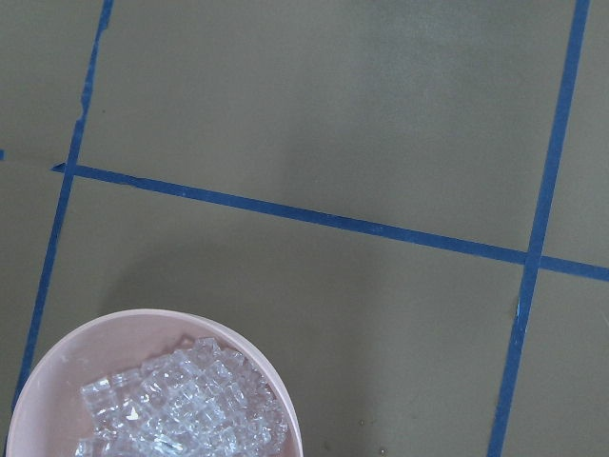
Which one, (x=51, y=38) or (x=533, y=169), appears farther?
(x=51, y=38)

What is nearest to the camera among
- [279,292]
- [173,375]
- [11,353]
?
[173,375]

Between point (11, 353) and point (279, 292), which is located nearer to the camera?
point (279, 292)

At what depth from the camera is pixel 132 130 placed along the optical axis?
397mm

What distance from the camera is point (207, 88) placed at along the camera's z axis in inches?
15.28

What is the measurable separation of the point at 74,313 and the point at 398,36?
371 millimetres

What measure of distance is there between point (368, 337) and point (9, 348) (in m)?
0.327

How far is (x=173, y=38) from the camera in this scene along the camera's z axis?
1.298 feet

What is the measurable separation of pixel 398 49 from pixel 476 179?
0.412 feet

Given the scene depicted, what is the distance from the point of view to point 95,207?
1.306ft

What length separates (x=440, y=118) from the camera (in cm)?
35.7

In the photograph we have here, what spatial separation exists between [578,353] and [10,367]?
48.3cm

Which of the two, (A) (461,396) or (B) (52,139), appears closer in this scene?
(A) (461,396)

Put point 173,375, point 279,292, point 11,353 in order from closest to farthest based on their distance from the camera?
point 173,375 → point 279,292 → point 11,353

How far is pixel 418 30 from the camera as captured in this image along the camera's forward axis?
0.364m

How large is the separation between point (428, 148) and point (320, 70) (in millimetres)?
112

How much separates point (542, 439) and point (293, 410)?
19.8 centimetres

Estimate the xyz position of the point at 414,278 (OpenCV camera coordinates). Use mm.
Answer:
(87, 41, 353)

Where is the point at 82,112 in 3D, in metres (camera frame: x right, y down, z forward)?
(-0.206, -0.105, 0.405)

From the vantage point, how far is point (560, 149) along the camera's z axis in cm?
34.2

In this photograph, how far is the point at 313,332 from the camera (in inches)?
14.25

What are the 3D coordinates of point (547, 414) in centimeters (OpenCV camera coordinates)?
(18.3, 14.2, 33.2)

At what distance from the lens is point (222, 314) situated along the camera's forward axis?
1.227 ft
